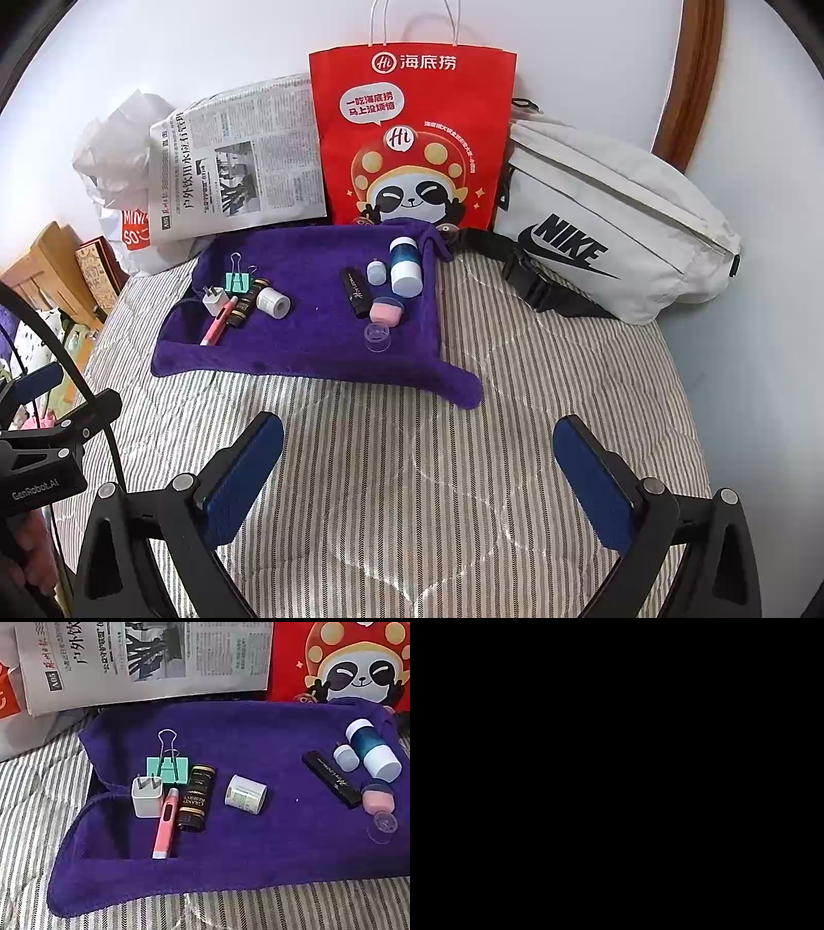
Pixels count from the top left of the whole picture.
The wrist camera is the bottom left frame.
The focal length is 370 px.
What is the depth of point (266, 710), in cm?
39.8
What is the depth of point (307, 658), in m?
0.369
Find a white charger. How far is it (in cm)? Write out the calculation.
Pixel: (146, 796)
Opposite edges: (147, 776), (147, 818)
Size in the image = 818 - 776 = 42 px
True size ~ 3.8 cm
Depth = focal length * true size / size in the image = 370 * 3.8 / 42 = 33.5 cm
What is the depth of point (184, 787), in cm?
36.2
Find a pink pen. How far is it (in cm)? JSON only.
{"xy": [166, 823], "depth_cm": 31.9}
